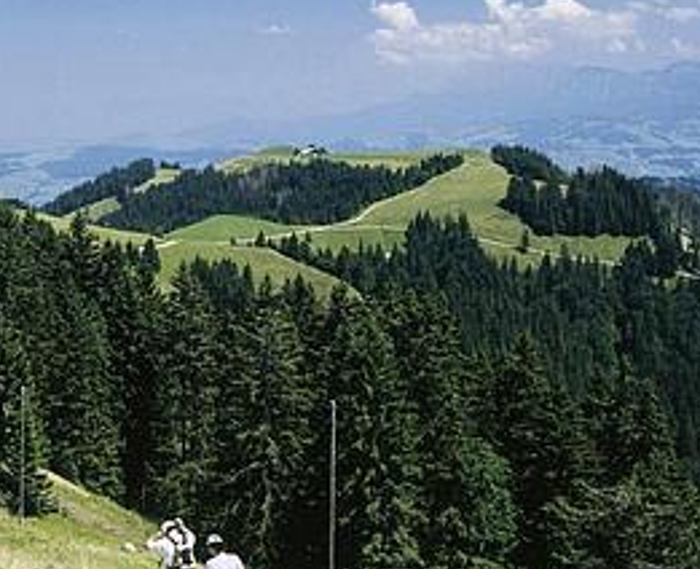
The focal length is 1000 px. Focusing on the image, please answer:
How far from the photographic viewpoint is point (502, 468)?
55.8 meters

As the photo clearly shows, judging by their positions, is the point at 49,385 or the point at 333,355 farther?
the point at 49,385

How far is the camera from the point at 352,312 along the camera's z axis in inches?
2222

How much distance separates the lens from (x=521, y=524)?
56.8 metres

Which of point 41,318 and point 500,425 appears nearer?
point 500,425

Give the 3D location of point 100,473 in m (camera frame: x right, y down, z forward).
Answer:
(-18.56, 14.15, 72.65)

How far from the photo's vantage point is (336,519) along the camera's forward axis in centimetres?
5027

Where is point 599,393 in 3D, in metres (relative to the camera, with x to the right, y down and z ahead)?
(14.19, 6.31, 61.30)

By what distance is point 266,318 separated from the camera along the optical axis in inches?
2497

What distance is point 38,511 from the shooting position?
59.8 m

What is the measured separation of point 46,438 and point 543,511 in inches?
1306

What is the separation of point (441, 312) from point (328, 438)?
581 inches

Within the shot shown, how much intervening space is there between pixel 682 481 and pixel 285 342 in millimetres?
23302

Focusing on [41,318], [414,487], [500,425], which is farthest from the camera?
[41,318]

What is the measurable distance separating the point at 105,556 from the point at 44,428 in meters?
35.1

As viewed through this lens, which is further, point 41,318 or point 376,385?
point 41,318

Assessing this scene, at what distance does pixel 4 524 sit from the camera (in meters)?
47.5

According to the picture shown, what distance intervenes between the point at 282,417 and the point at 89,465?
2179 cm

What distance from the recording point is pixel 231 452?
58810 millimetres

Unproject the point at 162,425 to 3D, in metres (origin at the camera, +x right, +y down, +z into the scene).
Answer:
(-14.93, 11.23, 78.01)

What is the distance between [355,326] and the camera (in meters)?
52.8

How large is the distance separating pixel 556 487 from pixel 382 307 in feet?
47.9

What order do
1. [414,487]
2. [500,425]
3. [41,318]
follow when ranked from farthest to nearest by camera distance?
[41,318], [500,425], [414,487]
